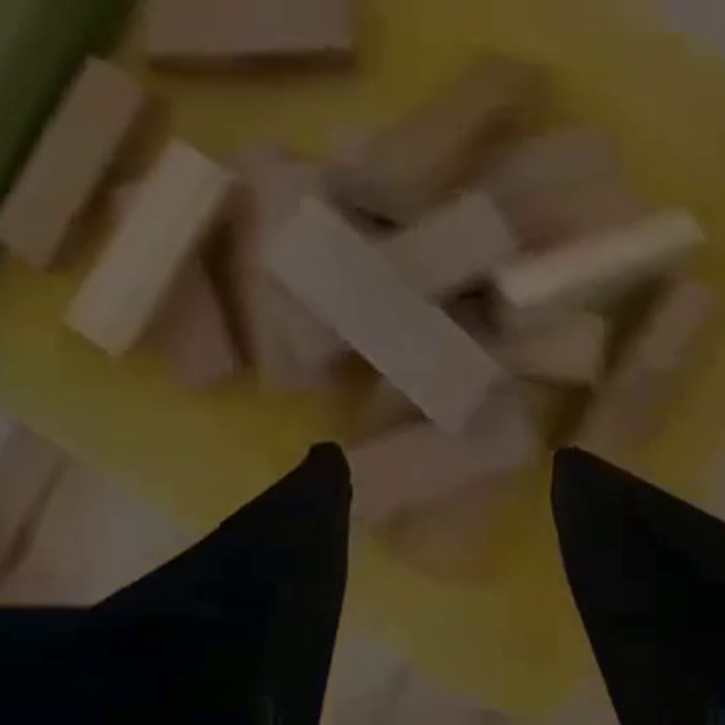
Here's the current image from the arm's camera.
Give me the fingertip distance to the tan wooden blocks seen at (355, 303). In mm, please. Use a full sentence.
The gap between the jaw tips and the tan wooden blocks seen at (355, 303) is about 87mm.
